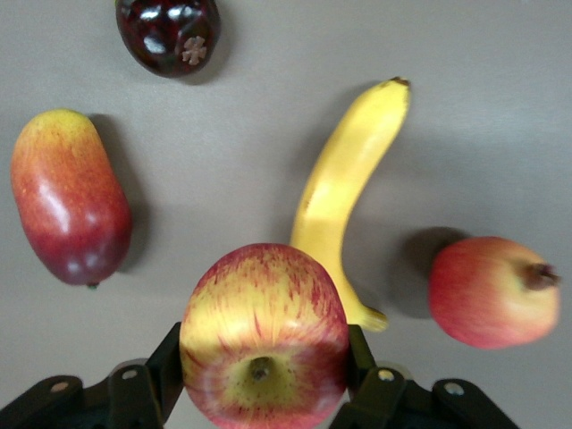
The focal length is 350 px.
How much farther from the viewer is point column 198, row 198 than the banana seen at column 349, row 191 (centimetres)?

I'd say 4.1 centimeters.

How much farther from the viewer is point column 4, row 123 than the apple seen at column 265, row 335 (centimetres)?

I'd say 13.8 centimeters.

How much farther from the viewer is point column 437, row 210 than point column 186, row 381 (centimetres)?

I'd say 14.2 centimeters.

